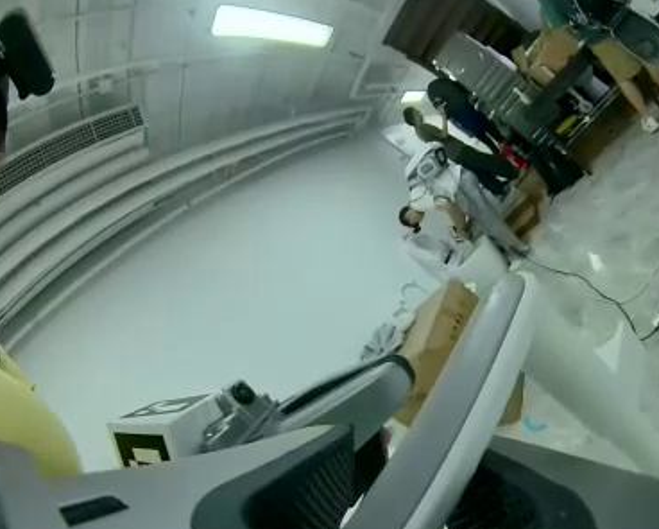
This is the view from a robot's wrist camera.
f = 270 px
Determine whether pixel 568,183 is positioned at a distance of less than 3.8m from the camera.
yes

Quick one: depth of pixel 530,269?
Roughly 1.77m from the viewpoint.

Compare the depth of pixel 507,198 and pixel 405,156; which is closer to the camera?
Pixel 507,198, it seems.

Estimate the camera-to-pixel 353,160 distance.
Maybe 3.41m.

